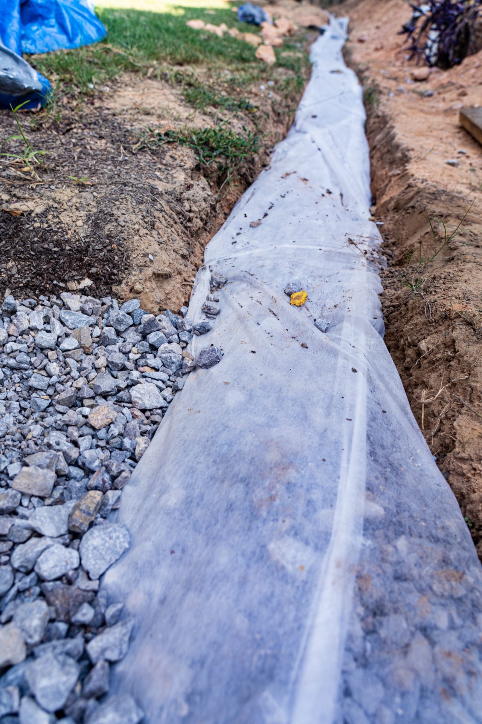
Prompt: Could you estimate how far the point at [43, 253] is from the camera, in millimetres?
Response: 666

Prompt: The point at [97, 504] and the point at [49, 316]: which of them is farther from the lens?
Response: point at [49, 316]

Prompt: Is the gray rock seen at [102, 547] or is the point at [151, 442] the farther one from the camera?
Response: point at [151, 442]

